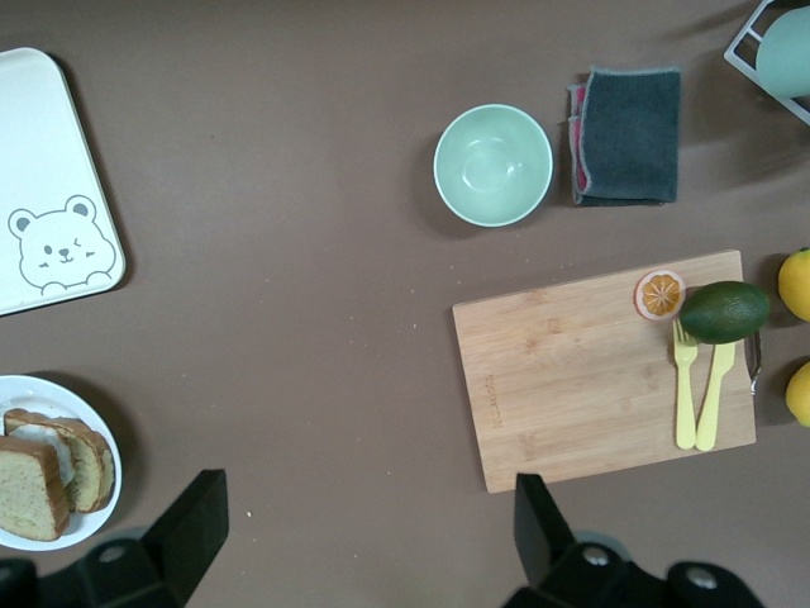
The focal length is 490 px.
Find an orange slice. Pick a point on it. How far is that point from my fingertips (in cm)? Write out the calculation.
Where the fingertips would meet: at (375, 484), depth ≈ 16.4 cm
Orange slice: at (662, 290), depth ≈ 54.6 cm
Forward = object depth − fingertip depth = 54.6 − 16.4 = 38.2 cm
Right of the fingertips ≈ 29.6 cm
Down from the fingertips ≈ -7.7 cm
Straight-line distance = √(forward² + right² + down²) = √(38.2² + 29.6² + (-7.7)²) = 48.9 cm
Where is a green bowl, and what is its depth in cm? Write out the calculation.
Position in the image: (494, 164)
Edges: (493, 104), (493, 226)
Size in the image = 226 − 104 = 122 px
Real size ≈ 12.0 cm
Depth = focal length × real size ÷ size in the image = 490 × 12.0 ÷ 122 = 48.2 cm
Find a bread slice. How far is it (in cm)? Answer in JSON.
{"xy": [34, 513], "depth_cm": 55.8}
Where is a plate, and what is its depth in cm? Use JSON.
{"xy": [32, 393], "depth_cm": 57.6}
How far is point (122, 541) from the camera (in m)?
0.110
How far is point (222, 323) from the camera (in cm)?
57.8
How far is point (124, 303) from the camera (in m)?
0.576
